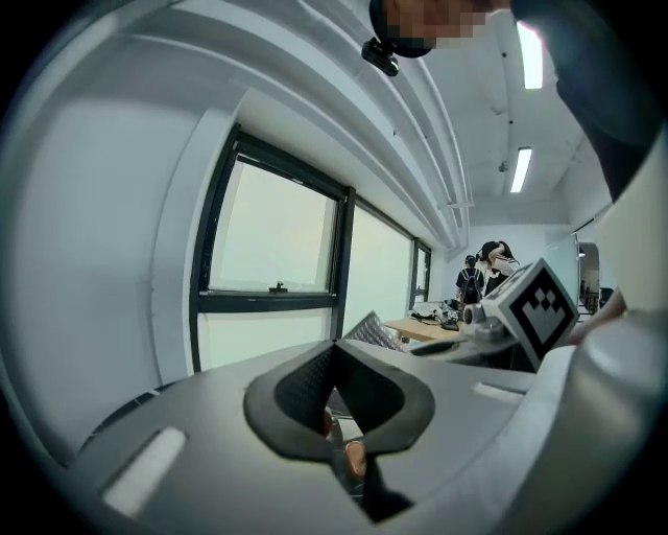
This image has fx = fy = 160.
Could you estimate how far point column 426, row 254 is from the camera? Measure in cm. Depth: 284.6 cm.
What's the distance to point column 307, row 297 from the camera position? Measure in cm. Maybe 99.3 cm.
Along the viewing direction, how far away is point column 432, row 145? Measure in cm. 174.4 cm or so.
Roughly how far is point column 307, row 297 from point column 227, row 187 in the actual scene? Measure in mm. I'd say 770 mm.
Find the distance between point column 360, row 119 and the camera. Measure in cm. 75.9 cm.
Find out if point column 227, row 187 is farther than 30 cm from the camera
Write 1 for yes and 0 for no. 1
